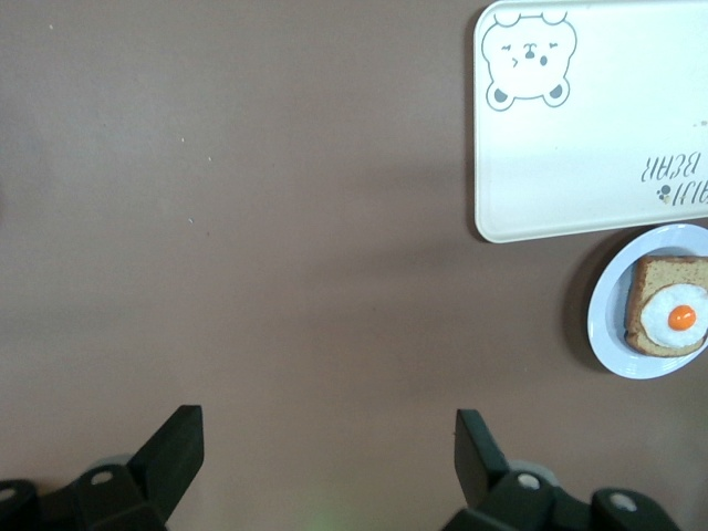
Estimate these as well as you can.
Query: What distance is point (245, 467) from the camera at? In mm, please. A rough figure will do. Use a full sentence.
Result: From the viewpoint of this photo, point (245, 467) is 566 millimetres away.
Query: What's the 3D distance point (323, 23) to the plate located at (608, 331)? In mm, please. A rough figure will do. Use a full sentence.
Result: A string stretched from point (323, 23) to the plate located at (608, 331) would measure 529 millimetres.
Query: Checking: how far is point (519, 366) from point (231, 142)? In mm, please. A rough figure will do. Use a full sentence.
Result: The segment joining point (519, 366) and point (231, 142) has a length of 473 millimetres.
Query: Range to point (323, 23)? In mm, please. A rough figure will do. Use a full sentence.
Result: The range from the camera to point (323, 23) is 443 millimetres.
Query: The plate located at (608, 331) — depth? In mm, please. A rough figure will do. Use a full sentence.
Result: The plate located at (608, 331) is at a depth of 583 millimetres.
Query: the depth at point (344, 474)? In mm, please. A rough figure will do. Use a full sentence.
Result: The distance between the lens and point (344, 474) is 595 millimetres.
